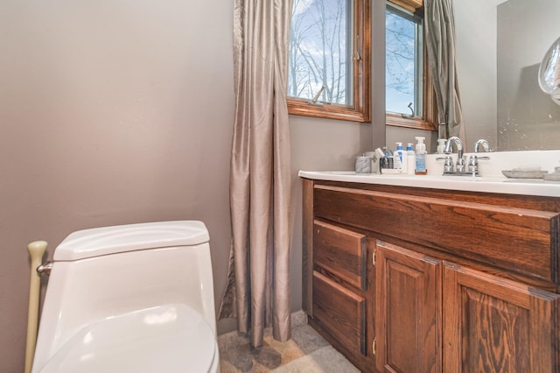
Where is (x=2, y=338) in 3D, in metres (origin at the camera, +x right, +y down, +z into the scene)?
(-1.00, 0.55, 0.89)

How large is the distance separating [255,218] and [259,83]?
0.63m

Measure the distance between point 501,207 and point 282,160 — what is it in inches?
31.9

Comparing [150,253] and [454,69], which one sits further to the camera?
[454,69]

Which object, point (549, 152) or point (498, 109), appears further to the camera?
point (498, 109)

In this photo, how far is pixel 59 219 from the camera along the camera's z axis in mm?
945

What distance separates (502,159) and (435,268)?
64cm

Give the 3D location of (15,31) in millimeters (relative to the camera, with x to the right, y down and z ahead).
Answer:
(-928, -544, 865)

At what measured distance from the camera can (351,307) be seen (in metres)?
1.08

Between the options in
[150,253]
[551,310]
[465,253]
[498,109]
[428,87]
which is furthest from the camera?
[428,87]

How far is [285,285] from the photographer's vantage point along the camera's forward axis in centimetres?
119

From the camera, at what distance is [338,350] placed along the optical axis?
3.99ft

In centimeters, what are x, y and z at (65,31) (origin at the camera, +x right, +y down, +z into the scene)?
(-81, -58, 93)

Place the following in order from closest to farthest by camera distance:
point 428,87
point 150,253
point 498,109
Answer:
point 150,253 < point 498,109 < point 428,87

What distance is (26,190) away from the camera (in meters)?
0.90

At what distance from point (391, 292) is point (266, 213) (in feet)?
1.97

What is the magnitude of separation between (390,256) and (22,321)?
1.38 meters

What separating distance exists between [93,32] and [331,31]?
4.18 ft

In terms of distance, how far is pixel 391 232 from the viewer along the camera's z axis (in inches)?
35.4

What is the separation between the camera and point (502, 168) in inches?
40.6

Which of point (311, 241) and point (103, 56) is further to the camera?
point (311, 241)

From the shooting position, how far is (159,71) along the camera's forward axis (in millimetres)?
1074

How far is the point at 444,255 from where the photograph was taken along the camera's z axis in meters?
0.75
